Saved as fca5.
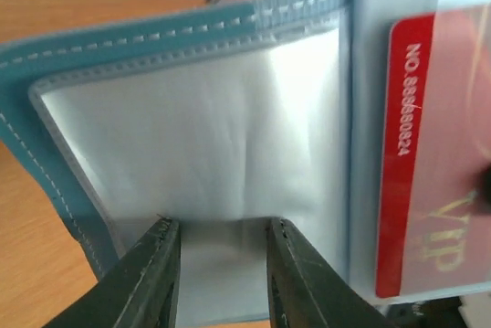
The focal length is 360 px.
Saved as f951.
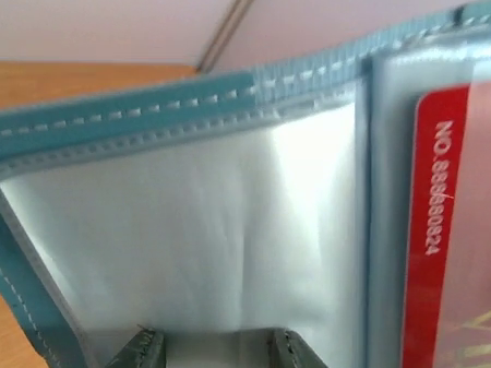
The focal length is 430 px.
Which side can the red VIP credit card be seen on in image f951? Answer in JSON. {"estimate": "right"}
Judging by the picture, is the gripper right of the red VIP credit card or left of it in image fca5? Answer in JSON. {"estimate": "left"}
